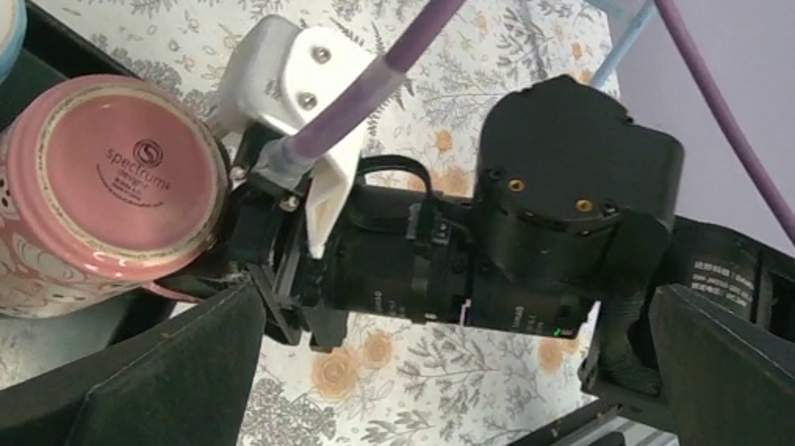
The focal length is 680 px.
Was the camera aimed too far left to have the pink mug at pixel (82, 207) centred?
no
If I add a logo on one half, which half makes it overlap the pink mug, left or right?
left
